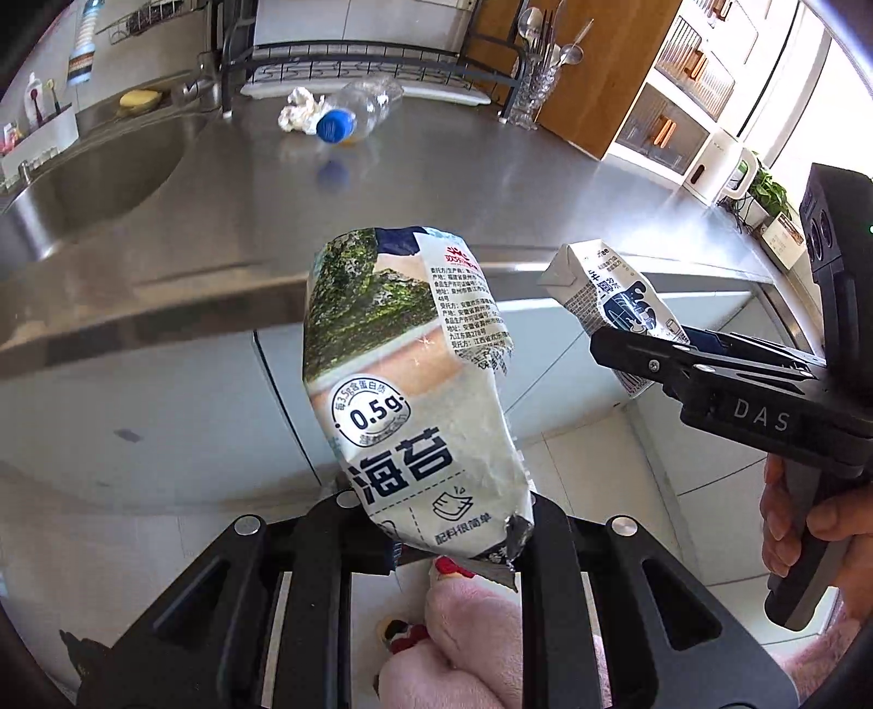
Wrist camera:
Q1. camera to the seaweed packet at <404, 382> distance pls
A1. The distance between the lens and the seaweed packet at <404, 382> is 69 mm.

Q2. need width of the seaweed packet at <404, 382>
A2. A gripper closing on the seaweed packet at <404, 382> needs an opening of about 40 mm.

